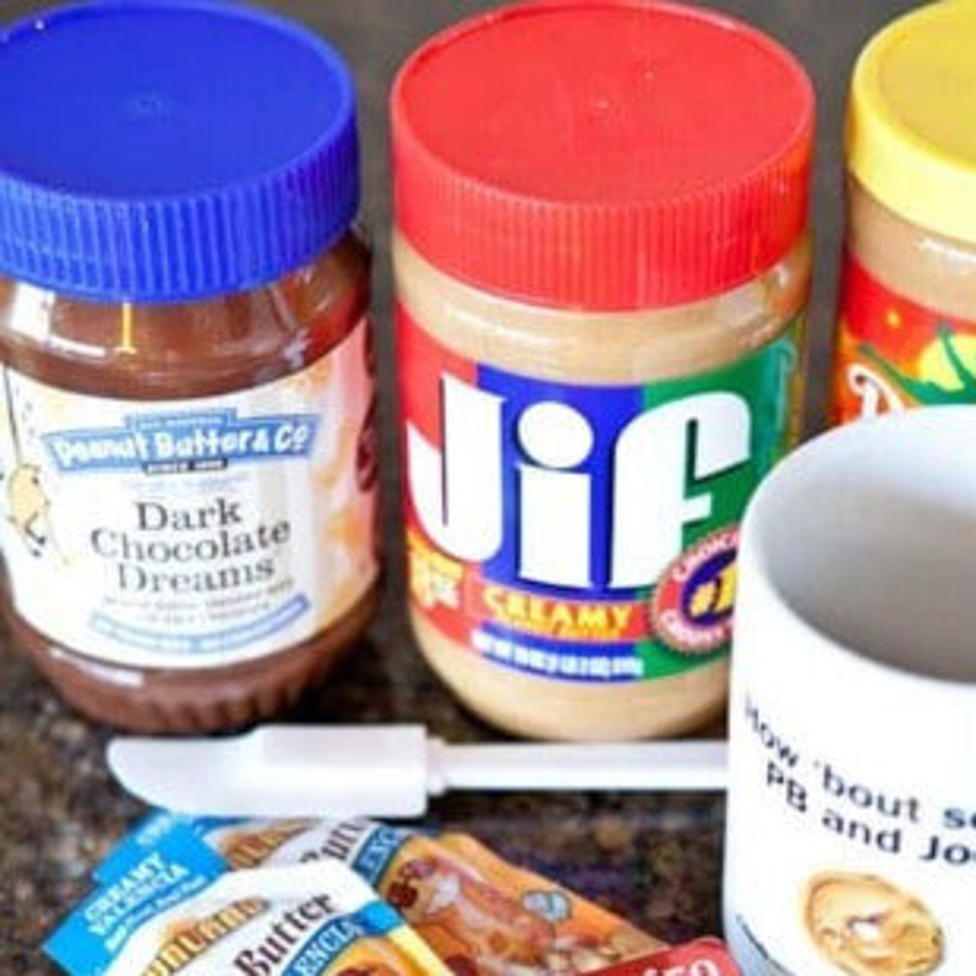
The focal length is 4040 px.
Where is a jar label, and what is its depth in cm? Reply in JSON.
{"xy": [585, 506], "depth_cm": 89.7}
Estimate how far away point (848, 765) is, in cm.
81.3
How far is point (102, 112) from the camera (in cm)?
89.7
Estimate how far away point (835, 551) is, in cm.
87.2
